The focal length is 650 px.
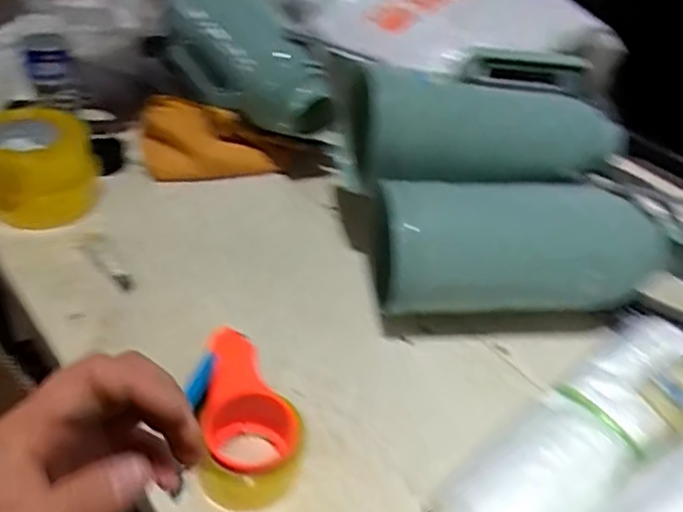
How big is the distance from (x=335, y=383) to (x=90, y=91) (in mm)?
580

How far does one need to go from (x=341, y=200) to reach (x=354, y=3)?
381 mm

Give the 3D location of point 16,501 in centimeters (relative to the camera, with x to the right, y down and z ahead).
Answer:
(-12.8, 9.7, 25.5)

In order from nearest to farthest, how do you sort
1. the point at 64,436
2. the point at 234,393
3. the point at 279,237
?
the point at 64,436
the point at 234,393
the point at 279,237

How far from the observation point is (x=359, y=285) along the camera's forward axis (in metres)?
0.792

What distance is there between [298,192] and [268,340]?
0.965 feet

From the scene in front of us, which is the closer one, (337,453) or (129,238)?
(337,453)

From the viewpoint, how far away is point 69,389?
0.268 metres

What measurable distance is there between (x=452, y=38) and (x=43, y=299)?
2.301 ft

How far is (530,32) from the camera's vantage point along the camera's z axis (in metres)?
1.084

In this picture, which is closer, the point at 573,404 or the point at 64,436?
the point at 64,436

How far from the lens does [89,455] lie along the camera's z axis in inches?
10.59

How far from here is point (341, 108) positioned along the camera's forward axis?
0.926 meters

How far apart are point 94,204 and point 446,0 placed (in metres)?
0.595

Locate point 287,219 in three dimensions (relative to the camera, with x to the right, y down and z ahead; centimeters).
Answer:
(-7.5, -5.0, 89.3)

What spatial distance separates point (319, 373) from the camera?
671 mm

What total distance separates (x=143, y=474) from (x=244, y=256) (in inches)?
22.10

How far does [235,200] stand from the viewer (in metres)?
0.914

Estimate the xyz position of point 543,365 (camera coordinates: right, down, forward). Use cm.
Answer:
(22.4, 12.1, 71.7)

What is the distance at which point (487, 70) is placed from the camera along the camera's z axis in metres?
0.796

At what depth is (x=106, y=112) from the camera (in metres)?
1.009

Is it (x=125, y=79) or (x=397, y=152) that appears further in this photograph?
(x=125, y=79)

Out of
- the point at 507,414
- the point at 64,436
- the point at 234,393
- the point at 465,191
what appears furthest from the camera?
the point at 465,191
